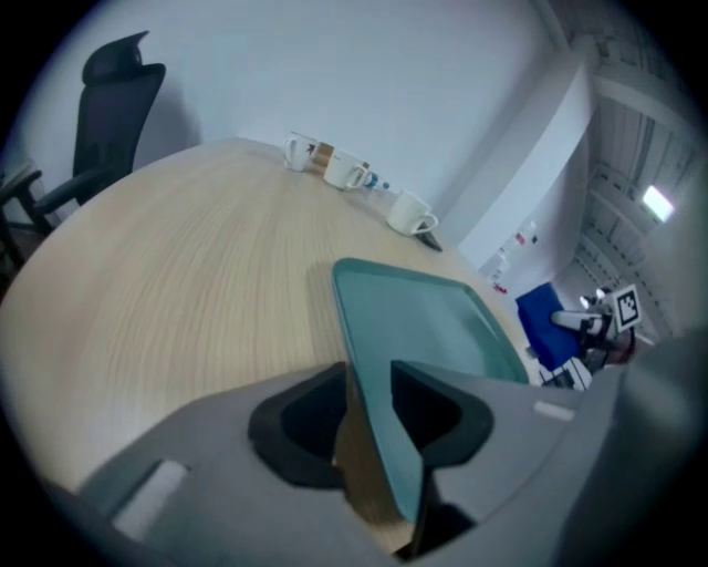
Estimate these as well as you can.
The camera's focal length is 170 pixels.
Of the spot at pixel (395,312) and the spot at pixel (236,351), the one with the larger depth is the spot at pixel (395,312).
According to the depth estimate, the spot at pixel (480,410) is 4.4 centimetres from the camera.
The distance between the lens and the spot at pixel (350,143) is 63.6 centimetres.
